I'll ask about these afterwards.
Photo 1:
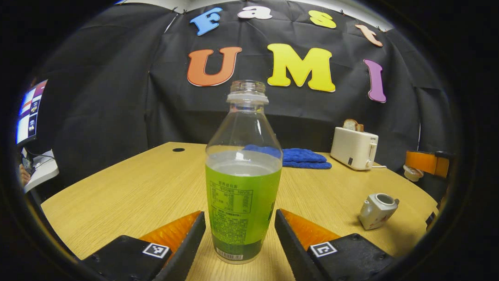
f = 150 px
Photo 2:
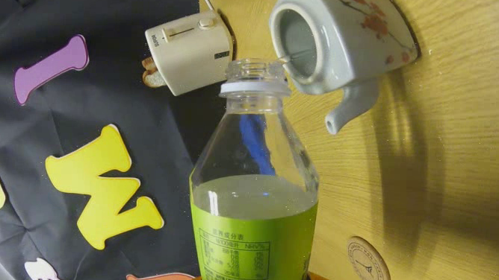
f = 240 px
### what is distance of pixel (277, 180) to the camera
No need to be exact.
9 centimeters

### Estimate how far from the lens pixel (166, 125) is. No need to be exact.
61 centimeters

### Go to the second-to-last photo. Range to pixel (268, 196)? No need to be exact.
10 centimeters

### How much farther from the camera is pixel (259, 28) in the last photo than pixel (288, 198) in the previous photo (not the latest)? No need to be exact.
6 centimeters

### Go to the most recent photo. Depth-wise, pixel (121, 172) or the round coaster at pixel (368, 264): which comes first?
The round coaster at pixel (368, 264)

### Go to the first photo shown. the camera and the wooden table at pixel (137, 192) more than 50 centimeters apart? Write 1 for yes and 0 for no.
0

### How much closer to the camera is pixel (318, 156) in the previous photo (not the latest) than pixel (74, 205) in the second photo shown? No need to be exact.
9 centimeters

